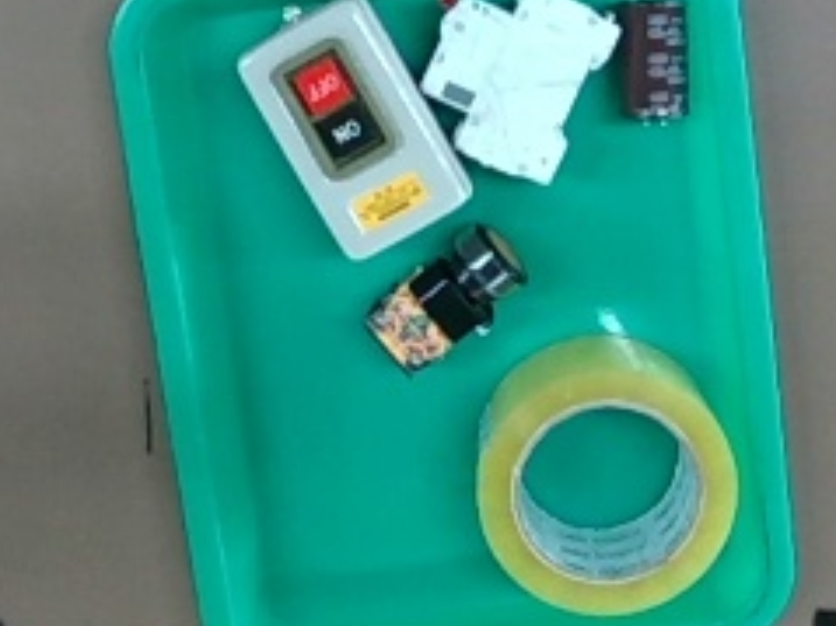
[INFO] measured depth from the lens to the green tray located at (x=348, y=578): 63 centimetres
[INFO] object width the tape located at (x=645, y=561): 11 centimetres
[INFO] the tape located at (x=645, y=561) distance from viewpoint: 59 centimetres
